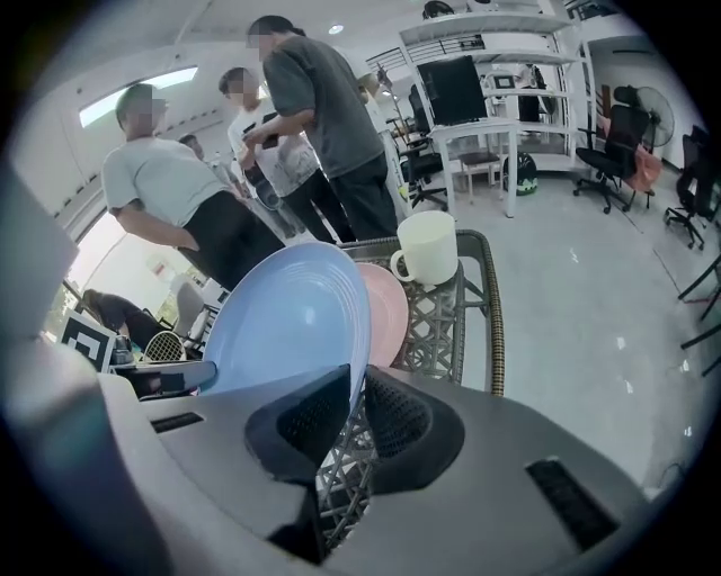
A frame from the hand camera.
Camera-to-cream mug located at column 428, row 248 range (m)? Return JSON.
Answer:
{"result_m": 0.211}
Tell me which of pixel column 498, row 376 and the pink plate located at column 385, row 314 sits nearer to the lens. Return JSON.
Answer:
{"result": "pixel column 498, row 376"}
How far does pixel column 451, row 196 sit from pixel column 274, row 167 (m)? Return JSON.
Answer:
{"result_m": 1.302}
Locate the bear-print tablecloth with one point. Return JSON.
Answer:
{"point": null}
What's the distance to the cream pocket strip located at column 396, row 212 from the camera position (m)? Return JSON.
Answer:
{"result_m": null}
